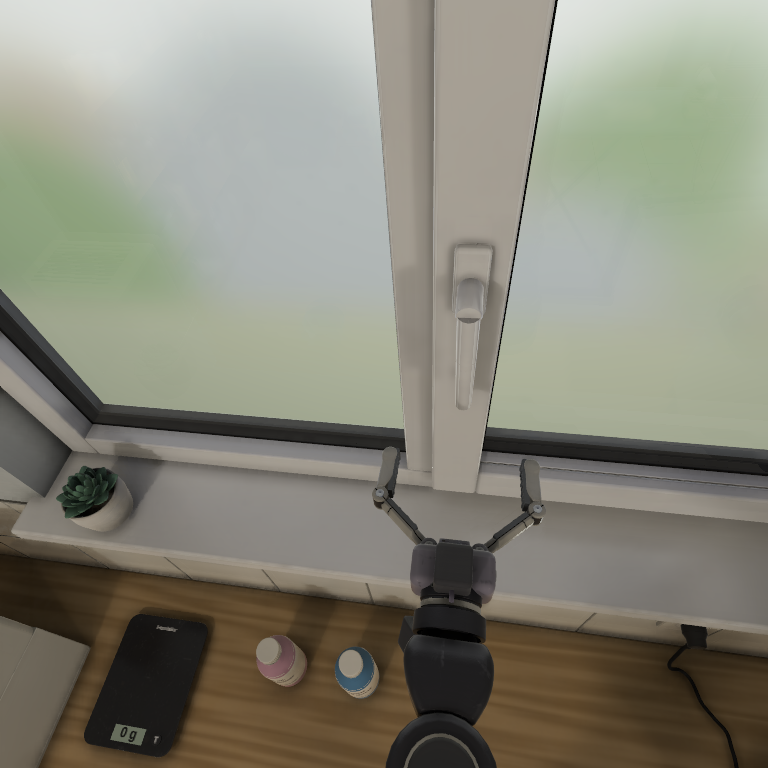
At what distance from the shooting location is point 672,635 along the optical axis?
2.980ft

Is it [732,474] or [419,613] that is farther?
[732,474]

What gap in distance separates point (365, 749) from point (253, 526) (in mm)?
474

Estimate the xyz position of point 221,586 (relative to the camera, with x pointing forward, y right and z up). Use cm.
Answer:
(107.2, -34.5, -42.9)

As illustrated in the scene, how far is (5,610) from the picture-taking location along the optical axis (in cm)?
107.5

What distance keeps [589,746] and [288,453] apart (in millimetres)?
721

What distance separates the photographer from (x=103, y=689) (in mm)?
955

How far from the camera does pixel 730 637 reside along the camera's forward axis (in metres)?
0.868

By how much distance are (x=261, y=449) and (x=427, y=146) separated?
21.65 inches

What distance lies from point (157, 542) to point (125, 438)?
177 millimetres

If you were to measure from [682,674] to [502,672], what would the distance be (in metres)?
0.322

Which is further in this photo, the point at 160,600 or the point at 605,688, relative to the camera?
the point at 160,600

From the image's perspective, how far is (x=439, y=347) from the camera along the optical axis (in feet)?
1.576

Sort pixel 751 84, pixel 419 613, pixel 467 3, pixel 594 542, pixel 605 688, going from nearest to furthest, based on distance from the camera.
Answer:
1. pixel 467 3
2. pixel 419 613
3. pixel 751 84
4. pixel 594 542
5. pixel 605 688

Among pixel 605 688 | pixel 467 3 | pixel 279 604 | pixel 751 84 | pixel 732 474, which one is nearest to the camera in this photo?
pixel 467 3

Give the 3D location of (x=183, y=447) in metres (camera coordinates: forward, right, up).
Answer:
(0.792, -0.314, -0.099)

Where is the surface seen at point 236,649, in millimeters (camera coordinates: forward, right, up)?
(996, -291, -523)

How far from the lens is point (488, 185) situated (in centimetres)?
34.2

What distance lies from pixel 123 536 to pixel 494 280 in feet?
2.217

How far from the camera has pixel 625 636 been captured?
0.961m

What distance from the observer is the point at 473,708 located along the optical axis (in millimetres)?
272

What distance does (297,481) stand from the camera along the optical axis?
2.613ft

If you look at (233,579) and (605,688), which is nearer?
(605,688)
